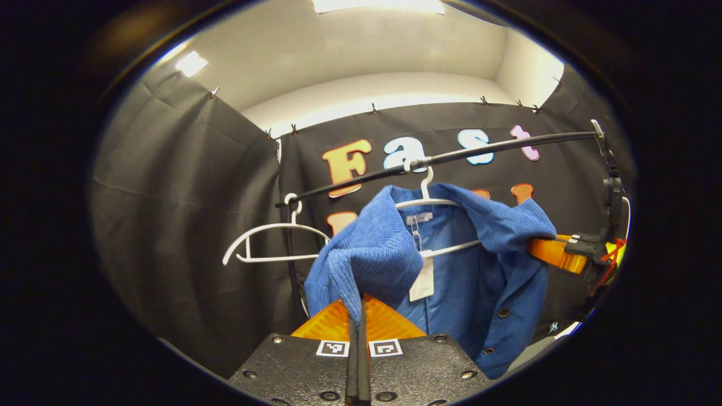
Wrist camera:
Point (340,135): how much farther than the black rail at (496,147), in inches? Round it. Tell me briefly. About 28 inches.
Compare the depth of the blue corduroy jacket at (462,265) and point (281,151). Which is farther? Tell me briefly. Looks like point (281,151).
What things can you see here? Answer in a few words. Blue jacket, white hangers, black rail, colourful letters, black curtains, grippers
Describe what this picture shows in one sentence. A gripper with orange fingers is at a blue jacket hanging from a black rail, with another orange gripper at the jacket's right side and colourful letters on a black backdrop behind.
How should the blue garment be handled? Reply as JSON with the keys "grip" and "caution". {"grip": "hold the fabric gently by the collar or shoulders", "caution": "avoid pulling on the hanging tag or dragging the hanger off the rail"}
